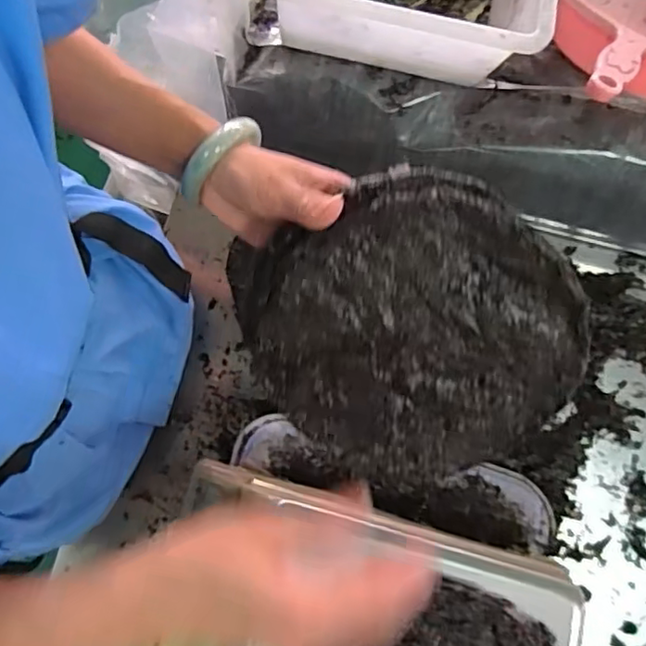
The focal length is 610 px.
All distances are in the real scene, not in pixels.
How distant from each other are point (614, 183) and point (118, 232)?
20.82 inches

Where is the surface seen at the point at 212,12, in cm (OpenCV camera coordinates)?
(-17.9, -50.5, 92.3)

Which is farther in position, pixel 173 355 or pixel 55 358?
pixel 173 355

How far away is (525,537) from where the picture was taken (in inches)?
23.60

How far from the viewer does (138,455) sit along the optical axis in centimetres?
61.1

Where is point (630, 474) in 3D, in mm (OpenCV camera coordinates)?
(349, 167, 783)

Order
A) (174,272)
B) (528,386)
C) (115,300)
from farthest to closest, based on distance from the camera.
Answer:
(174,272) > (115,300) > (528,386)

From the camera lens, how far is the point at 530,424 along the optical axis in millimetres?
438

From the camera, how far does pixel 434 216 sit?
36.0cm

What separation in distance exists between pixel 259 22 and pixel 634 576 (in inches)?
29.35

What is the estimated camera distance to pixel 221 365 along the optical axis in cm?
75.2

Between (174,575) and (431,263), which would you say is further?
(431,263)

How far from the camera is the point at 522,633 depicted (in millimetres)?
465

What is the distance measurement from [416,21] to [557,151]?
232mm

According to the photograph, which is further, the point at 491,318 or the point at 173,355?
the point at 173,355

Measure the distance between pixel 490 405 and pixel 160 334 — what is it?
0.289 m

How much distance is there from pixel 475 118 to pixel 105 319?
44.7 cm

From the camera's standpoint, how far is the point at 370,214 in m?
0.356

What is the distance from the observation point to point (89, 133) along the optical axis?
396 mm

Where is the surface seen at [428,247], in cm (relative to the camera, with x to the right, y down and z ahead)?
(6.2, -4.6, 37.3)

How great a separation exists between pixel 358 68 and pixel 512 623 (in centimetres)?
51.4

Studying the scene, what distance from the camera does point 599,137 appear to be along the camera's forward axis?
655 millimetres

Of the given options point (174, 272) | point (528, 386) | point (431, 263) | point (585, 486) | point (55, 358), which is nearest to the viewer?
point (55, 358)
